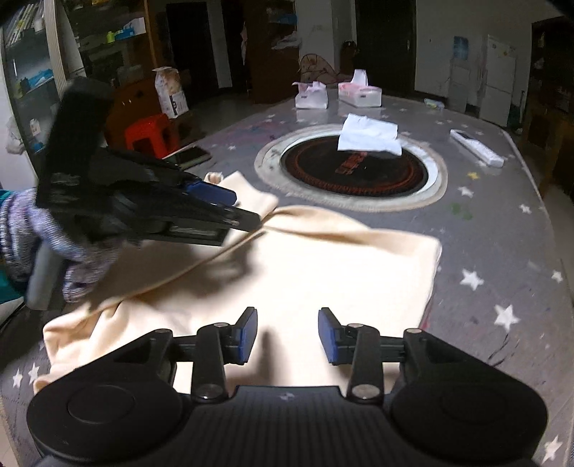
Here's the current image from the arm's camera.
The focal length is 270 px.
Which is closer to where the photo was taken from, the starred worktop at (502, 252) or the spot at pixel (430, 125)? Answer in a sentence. Between the starred worktop at (502, 252) and the spot at pixel (430, 125), the one more in the foreground is the starred worktop at (502, 252).
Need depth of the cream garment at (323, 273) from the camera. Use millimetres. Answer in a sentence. From the viewpoint of this photo, the cream garment at (323, 273) is 219 mm away.
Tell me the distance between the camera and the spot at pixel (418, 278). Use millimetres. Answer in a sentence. The camera is separated from the spot at pixel (418, 278) by 198 mm.
